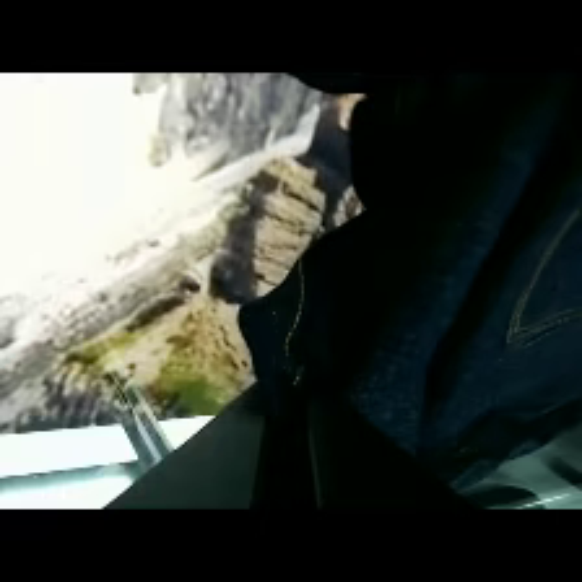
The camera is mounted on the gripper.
[request] What depth does the camera see the spot at pixel [42, 113] at in cm? Number only.
[reply] 17.3
[request] please estimate depth for the spot at pixel [89, 110]
I need it in cm. Number only.
[reply] 17.9
[request] Quick check: how far is the spot at pixel [89, 110] from the spot at pixel [42, 113] in cm? Number only.
[reply] 1.3
